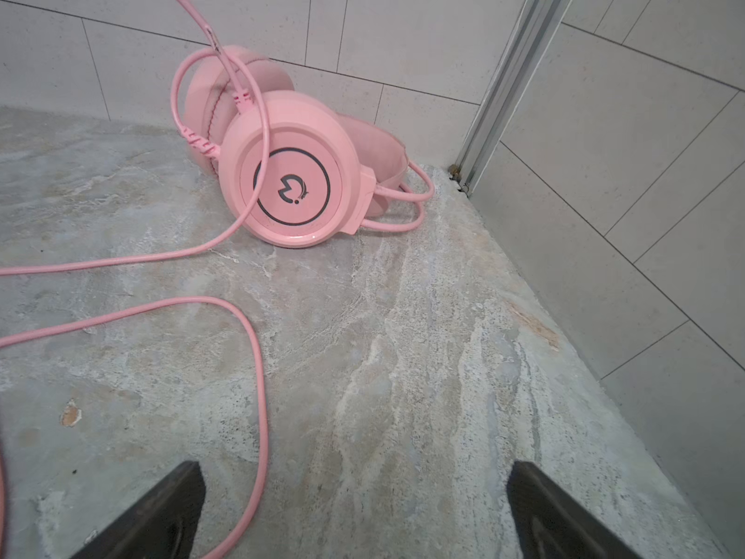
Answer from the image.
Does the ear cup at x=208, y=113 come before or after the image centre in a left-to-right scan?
before
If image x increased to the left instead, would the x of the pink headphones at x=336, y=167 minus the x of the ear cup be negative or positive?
negative
